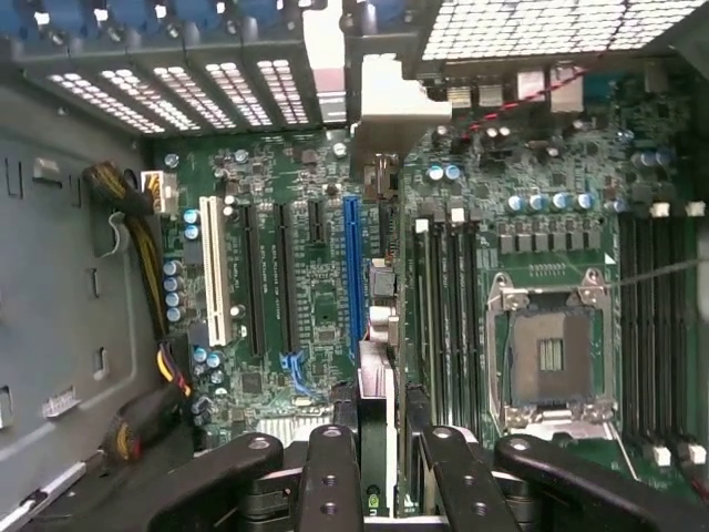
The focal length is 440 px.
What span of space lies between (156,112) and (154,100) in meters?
0.018

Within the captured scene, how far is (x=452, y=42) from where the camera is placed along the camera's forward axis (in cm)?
20.2

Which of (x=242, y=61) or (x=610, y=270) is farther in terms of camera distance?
(x=610, y=270)

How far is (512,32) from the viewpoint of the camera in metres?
0.197

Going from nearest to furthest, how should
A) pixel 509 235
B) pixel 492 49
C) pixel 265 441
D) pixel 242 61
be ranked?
pixel 265 441, pixel 242 61, pixel 492 49, pixel 509 235

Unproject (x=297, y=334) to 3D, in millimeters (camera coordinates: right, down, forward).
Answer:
(-33, 37, 260)

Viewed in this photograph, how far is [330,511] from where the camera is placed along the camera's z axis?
7.4 centimetres

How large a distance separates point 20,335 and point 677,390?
1.114 feet

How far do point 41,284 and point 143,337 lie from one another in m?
0.080

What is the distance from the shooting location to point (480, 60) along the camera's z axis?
0.221 meters

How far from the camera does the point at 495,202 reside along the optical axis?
0.260 m

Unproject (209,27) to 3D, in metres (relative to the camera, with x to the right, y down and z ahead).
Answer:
(-0.049, -0.083, 0.148)

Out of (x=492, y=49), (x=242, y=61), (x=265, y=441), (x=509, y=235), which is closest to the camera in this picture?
(x=265, y=441)

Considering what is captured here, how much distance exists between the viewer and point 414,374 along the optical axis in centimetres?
26.4

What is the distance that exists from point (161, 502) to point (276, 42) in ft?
0.468

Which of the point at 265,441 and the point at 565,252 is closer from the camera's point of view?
the point at 265,441

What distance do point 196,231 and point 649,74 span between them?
0.265 metres

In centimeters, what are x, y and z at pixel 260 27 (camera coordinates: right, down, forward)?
(-3.2, -8.5, 15.0)

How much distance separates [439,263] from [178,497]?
0.666 ft

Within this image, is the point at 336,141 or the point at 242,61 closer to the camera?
the point at 242,61

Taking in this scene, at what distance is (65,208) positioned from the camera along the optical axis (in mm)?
189

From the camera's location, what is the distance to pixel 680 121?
258mm

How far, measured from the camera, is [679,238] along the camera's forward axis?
26.0 centimetres
